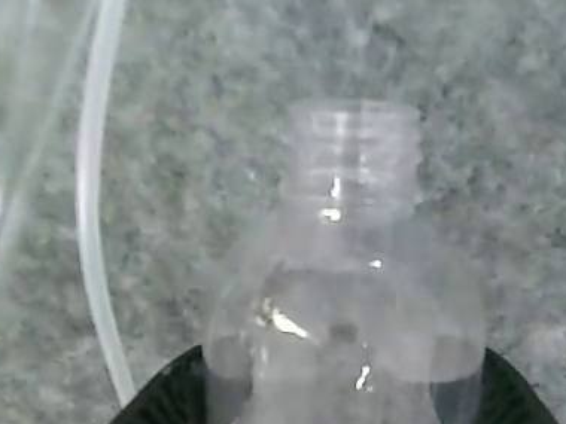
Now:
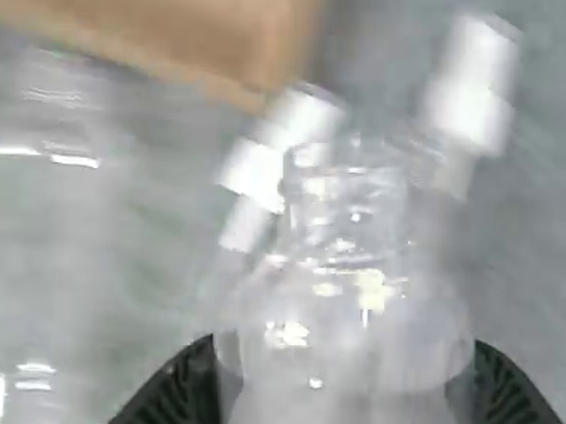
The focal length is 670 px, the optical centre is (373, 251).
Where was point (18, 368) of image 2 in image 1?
out of view
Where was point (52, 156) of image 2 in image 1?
out of view
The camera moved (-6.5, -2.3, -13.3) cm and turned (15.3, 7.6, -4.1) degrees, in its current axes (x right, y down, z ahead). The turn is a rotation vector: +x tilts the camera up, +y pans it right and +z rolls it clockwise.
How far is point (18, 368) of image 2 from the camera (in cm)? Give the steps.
Same point in image 1: out of view, so can't triangulate
Depth ~ 21.7 cm
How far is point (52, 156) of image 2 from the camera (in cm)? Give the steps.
Same point in image 1: out of view, so can't triangulate
Depth ~ 21.7 cm
